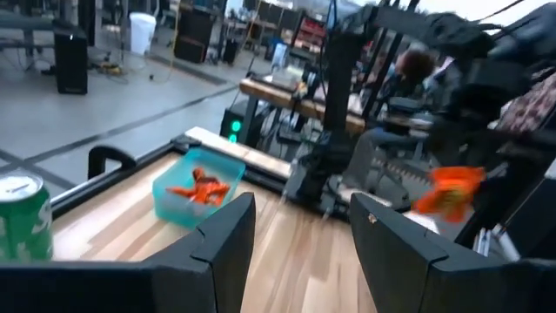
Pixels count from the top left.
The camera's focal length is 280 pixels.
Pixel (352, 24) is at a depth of 561 mm.
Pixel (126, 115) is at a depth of 2847 mm.
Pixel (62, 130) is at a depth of 2283 mm.
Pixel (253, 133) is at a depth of 2203 mm.
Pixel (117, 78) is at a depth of 3703 mm.
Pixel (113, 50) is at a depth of 4503 mm.
